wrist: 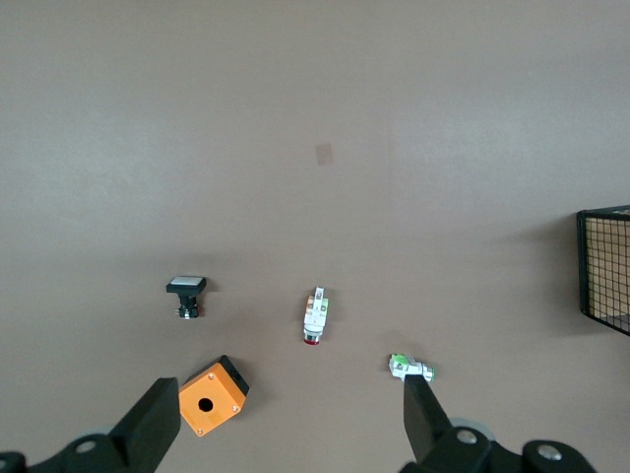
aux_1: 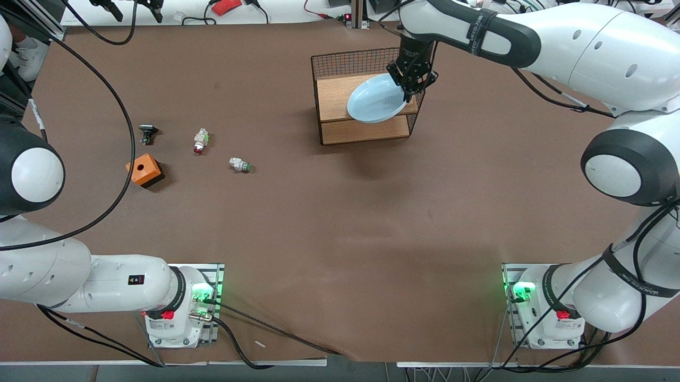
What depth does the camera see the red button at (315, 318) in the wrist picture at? Maybe 55.0 centimetres.
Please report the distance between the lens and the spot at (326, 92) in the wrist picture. Maybe 54.5 centimetres.
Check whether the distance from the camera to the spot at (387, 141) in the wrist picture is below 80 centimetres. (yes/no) yes
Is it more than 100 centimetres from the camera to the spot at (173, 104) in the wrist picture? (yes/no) no
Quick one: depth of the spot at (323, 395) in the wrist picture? Approximately 60.3 centimetres.
